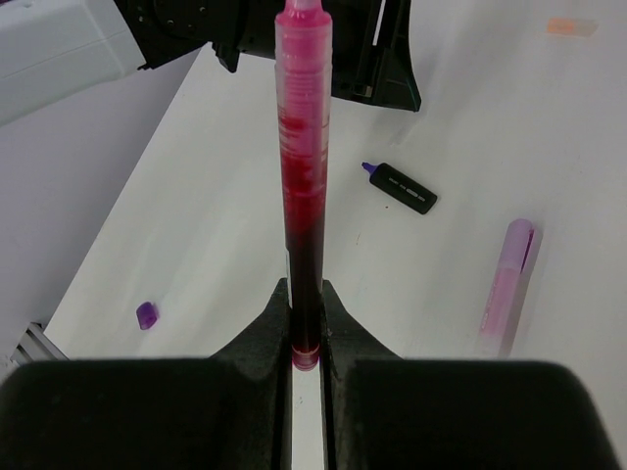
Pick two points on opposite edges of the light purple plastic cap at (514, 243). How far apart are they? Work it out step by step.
True size ≈ 1.8 cm
Edges: (505, 241), (527, 247)
Size in the image = √((527 − 505)² + (247 − 241)²) = 23 px
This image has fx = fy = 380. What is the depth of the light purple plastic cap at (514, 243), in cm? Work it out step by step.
Distance = focal length × true size / size in the image = 380 × 1.8 / 23 = 29.7 cm
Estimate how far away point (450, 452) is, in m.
0.030
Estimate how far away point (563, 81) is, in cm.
36.4
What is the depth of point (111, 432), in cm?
3.1
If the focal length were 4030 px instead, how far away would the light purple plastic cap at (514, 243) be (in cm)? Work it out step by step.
Distance = focal length × true size / size in the image = 4030 × 1.8 / 23 = 315.4 cm
